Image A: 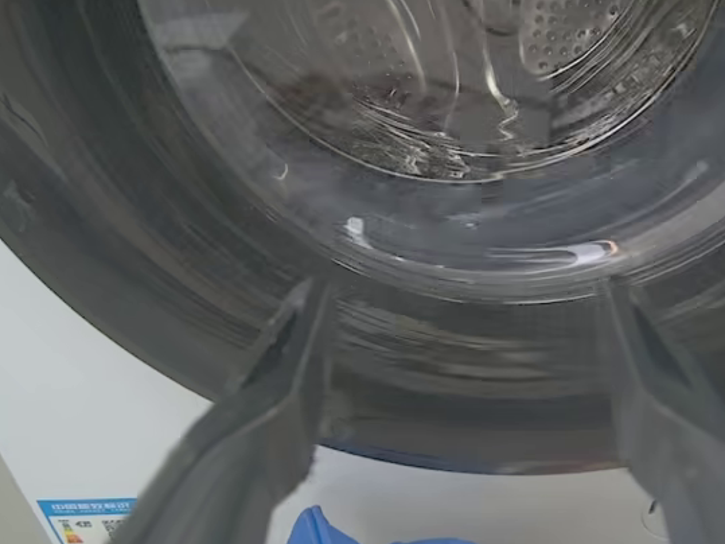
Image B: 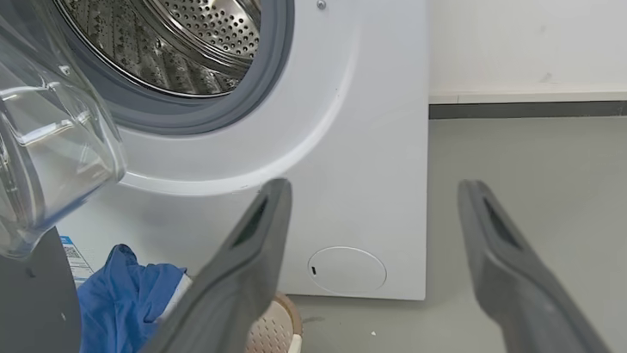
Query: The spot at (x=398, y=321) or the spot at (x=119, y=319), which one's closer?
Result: The spot at (x=119, y=319)
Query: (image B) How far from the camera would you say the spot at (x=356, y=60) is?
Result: Approximately 413 mm
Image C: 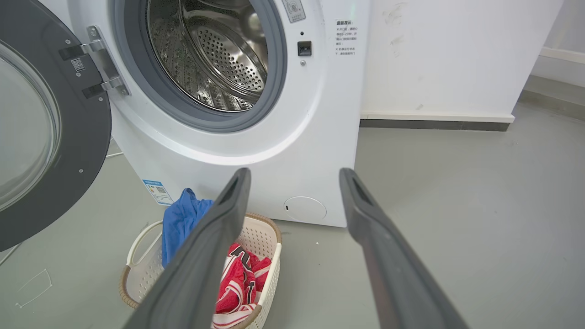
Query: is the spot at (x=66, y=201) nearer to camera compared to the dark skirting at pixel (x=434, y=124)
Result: Yes
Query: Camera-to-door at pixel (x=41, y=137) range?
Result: Approximately 382 mm
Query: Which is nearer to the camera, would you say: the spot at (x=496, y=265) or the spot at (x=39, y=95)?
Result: The spot at (x=39, y=95)
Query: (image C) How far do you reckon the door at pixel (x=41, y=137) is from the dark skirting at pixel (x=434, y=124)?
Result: Approximately 1242 mm
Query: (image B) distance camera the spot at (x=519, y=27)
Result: Approximately 908 mm
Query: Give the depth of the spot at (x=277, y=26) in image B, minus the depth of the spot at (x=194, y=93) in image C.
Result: -132 mm
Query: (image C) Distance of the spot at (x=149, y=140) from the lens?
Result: Approximately 553 mm
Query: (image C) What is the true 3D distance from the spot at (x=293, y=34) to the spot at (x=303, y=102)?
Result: Approximately 116 mm
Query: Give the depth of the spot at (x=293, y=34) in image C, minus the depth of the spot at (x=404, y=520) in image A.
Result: -136 mm
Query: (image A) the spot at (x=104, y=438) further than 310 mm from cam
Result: Yes
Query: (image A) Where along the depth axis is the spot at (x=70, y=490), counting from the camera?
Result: Approximately 485 mm
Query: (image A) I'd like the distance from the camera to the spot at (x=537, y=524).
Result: Approximately 499 mm
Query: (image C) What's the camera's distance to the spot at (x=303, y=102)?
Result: Approximately 425 mm
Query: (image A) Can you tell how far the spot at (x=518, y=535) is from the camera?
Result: Approximately 506 mm
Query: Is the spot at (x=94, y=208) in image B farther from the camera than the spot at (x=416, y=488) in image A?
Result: Yes
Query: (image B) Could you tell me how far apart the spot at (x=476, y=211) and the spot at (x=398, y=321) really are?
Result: Approximately 597 mm
